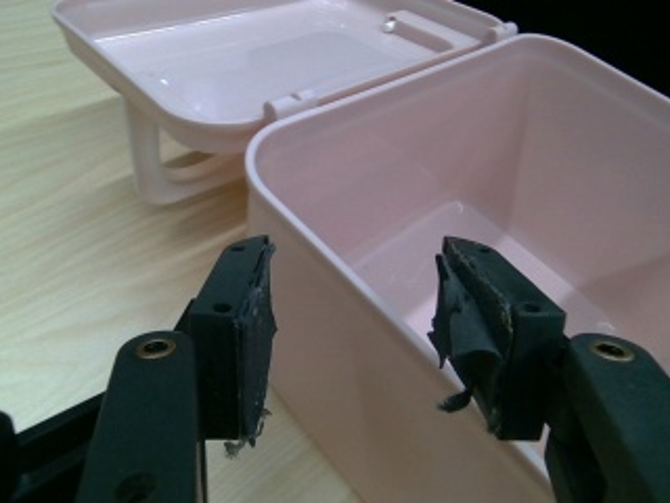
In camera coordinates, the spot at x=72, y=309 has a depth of 23 centimeters.
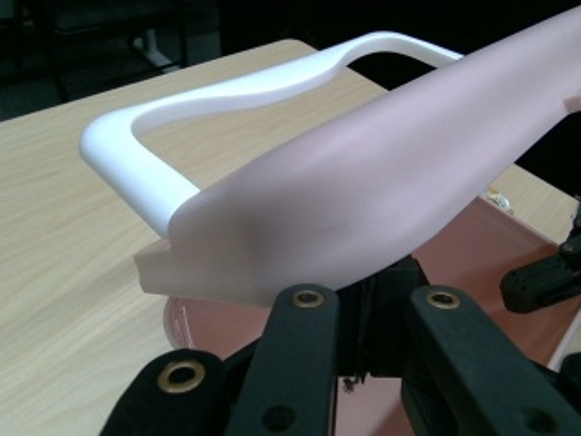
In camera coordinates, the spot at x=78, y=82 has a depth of 163 centimeters.
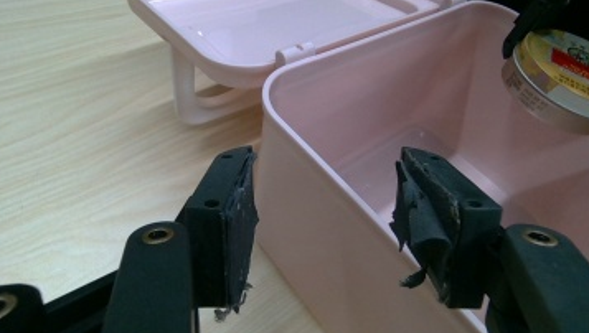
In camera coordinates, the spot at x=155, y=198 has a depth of 26 centimeters.
